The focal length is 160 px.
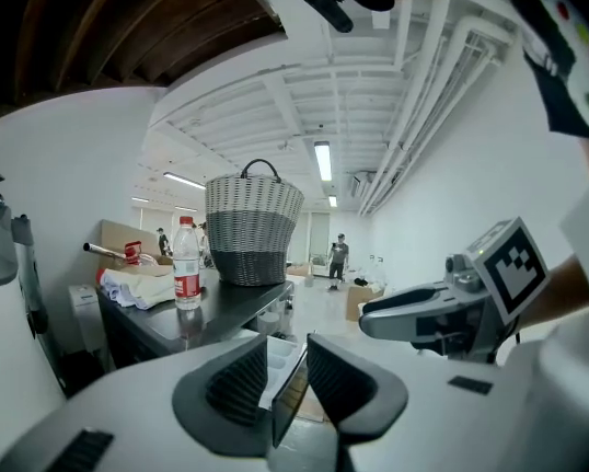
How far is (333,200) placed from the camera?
4.260 metres

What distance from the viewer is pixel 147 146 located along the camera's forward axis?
212.7 cm

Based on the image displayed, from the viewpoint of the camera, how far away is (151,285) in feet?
1.155

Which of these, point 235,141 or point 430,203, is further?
point 235,141

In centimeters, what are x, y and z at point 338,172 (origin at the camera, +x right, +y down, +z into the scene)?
(88.9, -128.1, 320.1)

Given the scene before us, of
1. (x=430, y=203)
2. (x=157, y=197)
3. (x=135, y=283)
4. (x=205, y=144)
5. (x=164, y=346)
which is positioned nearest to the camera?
(x=164, y=346)

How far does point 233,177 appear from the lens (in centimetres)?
54.9

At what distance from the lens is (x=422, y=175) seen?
1.831 m

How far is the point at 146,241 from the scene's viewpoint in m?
1.176

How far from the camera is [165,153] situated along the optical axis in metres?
2.517

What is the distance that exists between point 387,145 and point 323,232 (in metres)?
2.928

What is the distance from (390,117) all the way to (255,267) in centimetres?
223.8

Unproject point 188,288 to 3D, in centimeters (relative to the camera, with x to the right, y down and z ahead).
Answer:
(-24.5, 11.9, 32.8)

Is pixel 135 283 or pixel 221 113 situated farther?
pixel 221 113

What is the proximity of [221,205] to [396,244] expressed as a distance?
9.680 feet

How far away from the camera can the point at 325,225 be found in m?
4.490

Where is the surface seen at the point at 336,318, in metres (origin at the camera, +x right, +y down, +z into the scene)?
(0.729, 1.380, 2.548)

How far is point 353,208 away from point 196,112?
3.969 m

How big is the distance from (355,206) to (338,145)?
2.523m

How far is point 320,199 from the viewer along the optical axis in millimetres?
4460

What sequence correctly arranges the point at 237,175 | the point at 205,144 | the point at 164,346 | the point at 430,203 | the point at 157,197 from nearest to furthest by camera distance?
the point at 164,346
the point at 237,175
the point at 430,203
the point at 205,144
the point at 157,197

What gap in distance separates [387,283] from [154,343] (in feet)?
11.344

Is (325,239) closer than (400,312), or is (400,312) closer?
(400,312)
